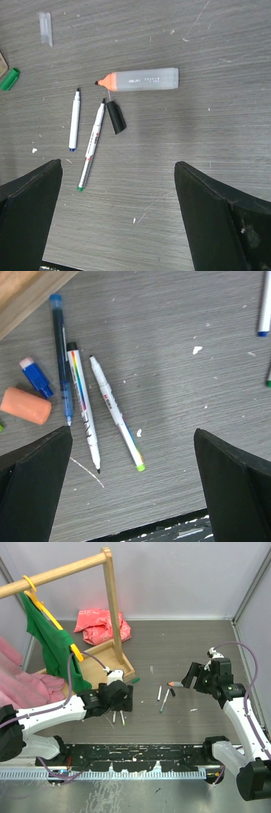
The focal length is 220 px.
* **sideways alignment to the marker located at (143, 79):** right: 2.8 centimeters
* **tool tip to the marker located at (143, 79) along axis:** 13.3 centimeters
